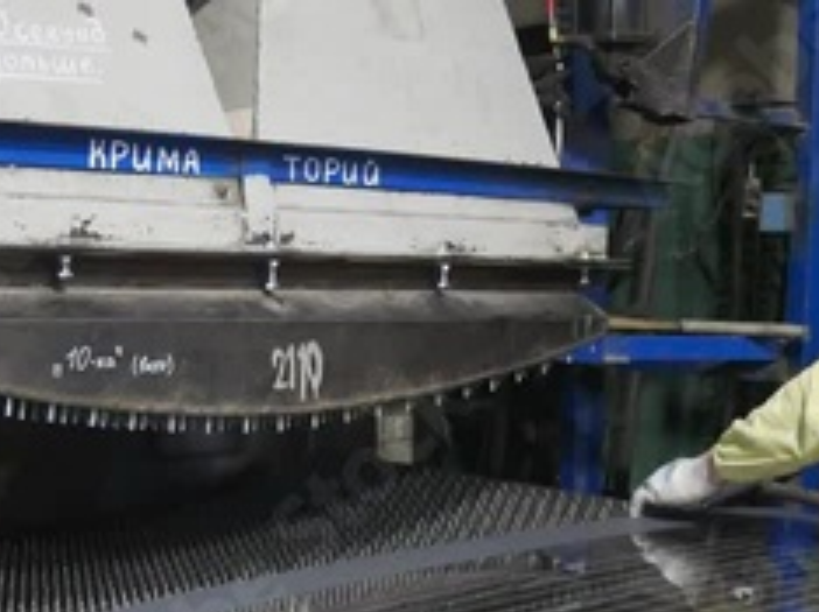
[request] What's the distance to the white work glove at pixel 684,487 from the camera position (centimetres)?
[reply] Around 293cm.
